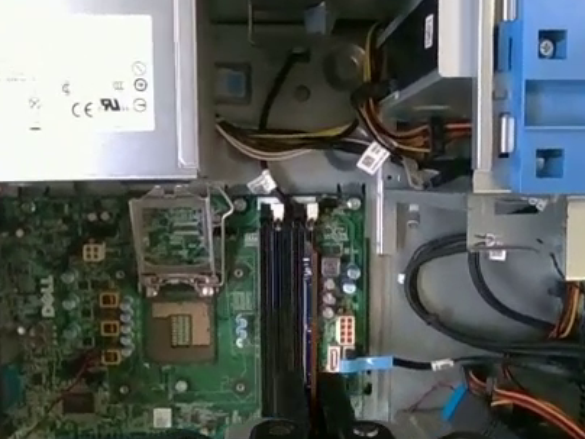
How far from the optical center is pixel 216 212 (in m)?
0.352

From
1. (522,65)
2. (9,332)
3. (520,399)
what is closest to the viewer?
(522,65)

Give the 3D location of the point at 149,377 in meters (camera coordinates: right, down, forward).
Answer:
(-0.092, 0.102, 0.363)

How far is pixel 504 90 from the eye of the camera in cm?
22.1

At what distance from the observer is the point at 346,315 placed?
1.196 feet

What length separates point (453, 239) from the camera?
1.236 feet

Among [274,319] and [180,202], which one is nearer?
[180,202]

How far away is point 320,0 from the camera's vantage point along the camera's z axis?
0.715 ft

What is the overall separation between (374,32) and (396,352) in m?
0.208

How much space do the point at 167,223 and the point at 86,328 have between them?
3.34 inches

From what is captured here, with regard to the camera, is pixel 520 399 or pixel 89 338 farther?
pixel 89 338

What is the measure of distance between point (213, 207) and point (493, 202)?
16.4 cm

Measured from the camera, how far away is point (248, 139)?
350mm

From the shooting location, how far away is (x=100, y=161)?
0.214 m

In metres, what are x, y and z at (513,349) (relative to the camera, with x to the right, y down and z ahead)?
(0.142, 0.084, 0.372)

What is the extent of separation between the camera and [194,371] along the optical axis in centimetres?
36.5

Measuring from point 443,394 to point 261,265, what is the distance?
0.157 m

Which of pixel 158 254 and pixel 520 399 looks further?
pixel 158 254

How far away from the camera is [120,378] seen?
1.187ft

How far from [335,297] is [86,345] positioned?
0.532 ft

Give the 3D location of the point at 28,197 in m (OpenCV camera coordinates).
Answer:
(-0.166, -0.014, 0.352)

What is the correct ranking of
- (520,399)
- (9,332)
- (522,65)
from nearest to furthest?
1. (522,65)
2. (520,399)
3. (9,332)

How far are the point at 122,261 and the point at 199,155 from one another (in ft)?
0.539
